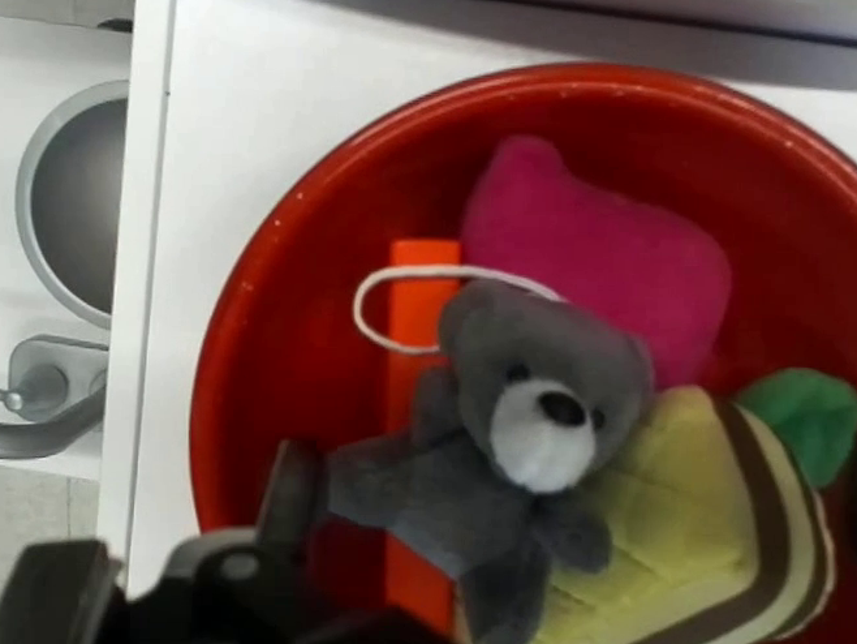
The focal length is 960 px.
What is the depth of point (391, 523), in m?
0.19
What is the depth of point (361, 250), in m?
0.21
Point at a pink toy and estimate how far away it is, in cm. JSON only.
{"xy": [614, 252], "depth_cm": 20.0}
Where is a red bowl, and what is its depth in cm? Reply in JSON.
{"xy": [666, 137], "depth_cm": 19.7}
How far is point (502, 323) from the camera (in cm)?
18.0
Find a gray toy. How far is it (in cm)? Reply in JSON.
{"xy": [457, 483], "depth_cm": 17.9}
